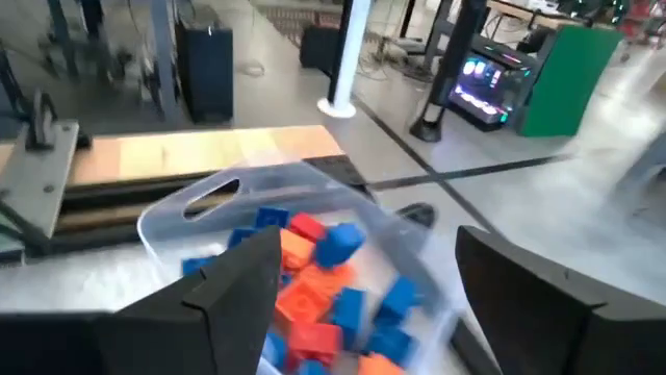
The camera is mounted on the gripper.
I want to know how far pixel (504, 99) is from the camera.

254.6 cm

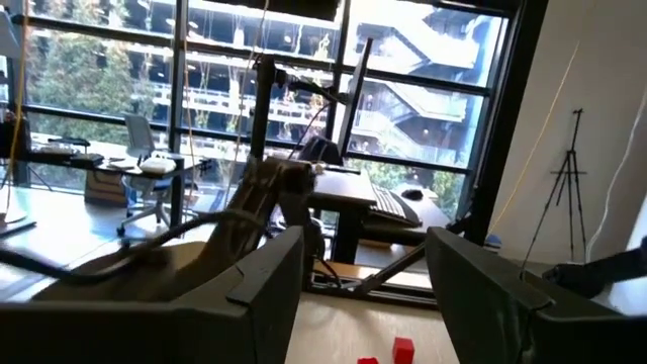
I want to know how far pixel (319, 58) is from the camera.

342.4 cm

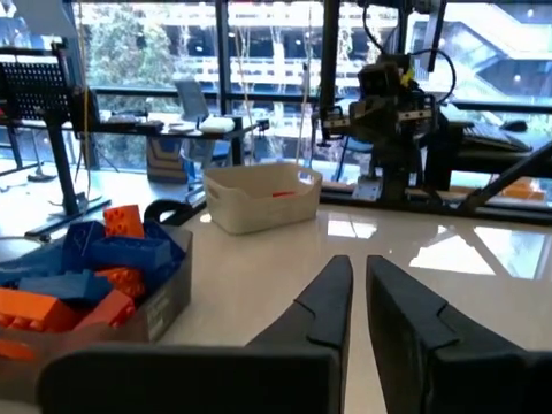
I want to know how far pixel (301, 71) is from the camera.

346.6 cm

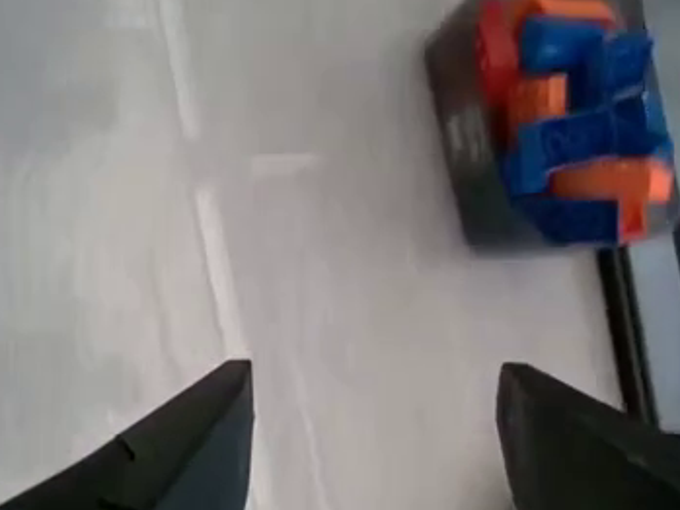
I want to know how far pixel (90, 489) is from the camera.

6.0 cm

